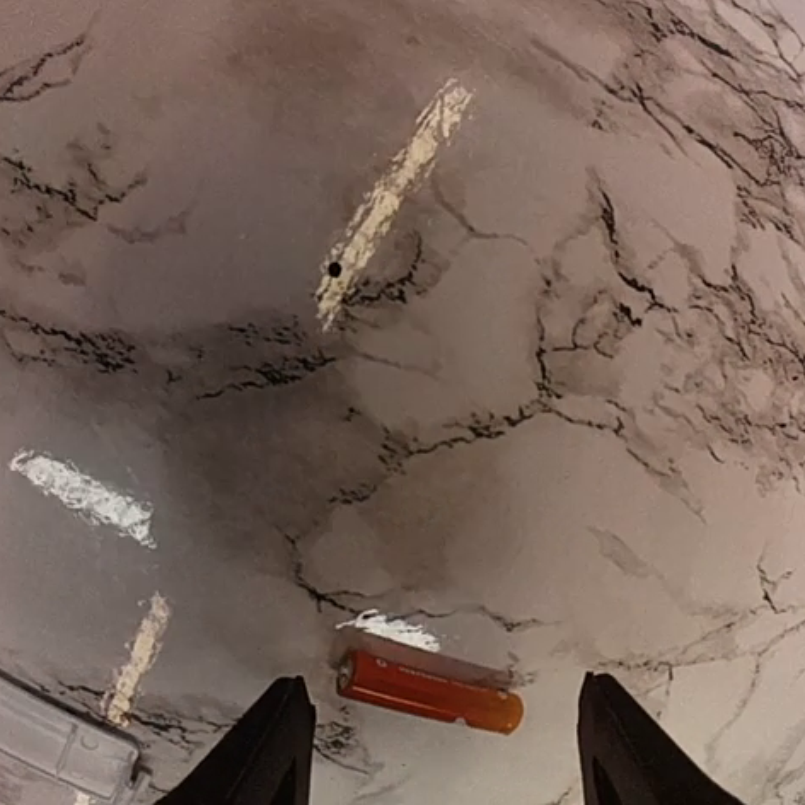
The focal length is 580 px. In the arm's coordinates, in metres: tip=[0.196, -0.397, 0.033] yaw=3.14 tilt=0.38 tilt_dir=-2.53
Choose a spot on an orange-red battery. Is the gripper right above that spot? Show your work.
Orange-red battery: at (377, 681)
Going straight down, the gripper lands at: (409, 637)
Gap right in the picture ≈ -0.008 m
Gap up in the picture ≈ -0.005 m
Picture right, in the arm's axes = (cos(yaw), sin(yaw)) = (cos(3.14), sin(3.14)) = (-1.000, 0.002)
Picture up, in the arm's axes = (-sin(yaw), cos(yaw)) = (-0.002, -1.000)
Move = gap right · picture right + gap up · picture up = -0.008 · (-1.000, 0.002) + (-0.005) · (-0.002, -1.000) = (0.008, 0.005) m
Goal = tip + move = (0.196, -0.397) + (0.008, 0.005) = (0.204, -0.392) m
Length of the move = √(0.008² + 0.005²) = 0.009 m
Lined up (within 0.02 m)? 0.009 < 0.02, so yes
